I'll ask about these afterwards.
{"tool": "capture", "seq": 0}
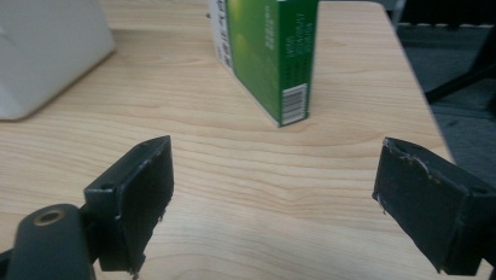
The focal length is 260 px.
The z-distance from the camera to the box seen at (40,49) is 22.9cm.
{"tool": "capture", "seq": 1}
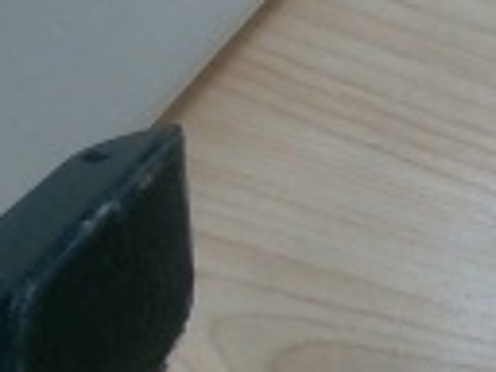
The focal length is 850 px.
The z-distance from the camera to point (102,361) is 7.8cm.
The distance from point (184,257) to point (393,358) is 5.8cm.
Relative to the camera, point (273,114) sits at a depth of 18.8cm.
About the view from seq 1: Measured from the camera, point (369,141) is 17.2cm away.
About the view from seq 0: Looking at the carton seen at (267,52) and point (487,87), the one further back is point (487,87).
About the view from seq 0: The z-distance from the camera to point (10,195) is 16.8cm.
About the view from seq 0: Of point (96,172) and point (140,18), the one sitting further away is point (140,18).
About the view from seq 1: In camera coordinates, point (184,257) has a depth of 9.5cm.
